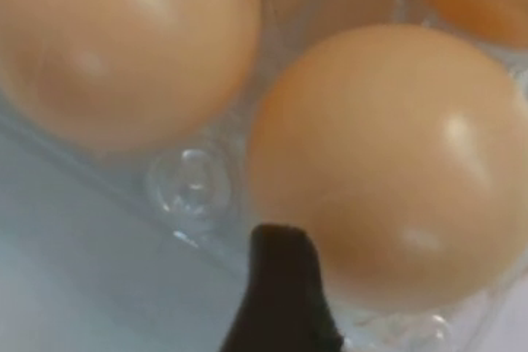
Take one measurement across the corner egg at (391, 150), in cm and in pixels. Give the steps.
Actual span ≈ 4.2 cm
Endpoints: (298, 60), (508, 265)
Apparent span = √((508 − 298)² + (265 − 60)²) = 293 px
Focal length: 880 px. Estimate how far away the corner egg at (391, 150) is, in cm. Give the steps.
Distance = focal length × actual span ÷ apparent span = 880 × 4.2 ÷ 293 = 12.6 cm
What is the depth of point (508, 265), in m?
0.127
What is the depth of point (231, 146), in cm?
15.7
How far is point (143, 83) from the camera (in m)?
0.128
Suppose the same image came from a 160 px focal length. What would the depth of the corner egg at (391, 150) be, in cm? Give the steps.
Distance = focal length × actual span ÷ apparent span = 160 × 4.2 ÷ 293 = 2.3 cm
